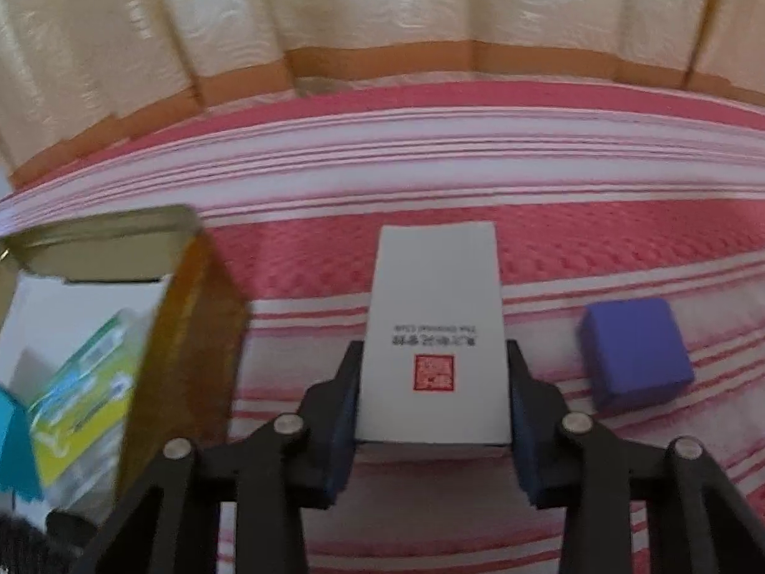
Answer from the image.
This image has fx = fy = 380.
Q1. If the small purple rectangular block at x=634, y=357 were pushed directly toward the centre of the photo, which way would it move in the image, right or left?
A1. Left

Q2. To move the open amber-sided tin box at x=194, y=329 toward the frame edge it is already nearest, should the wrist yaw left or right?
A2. Right

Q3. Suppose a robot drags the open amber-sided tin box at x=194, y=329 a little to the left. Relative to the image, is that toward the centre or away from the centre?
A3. Away from the centre

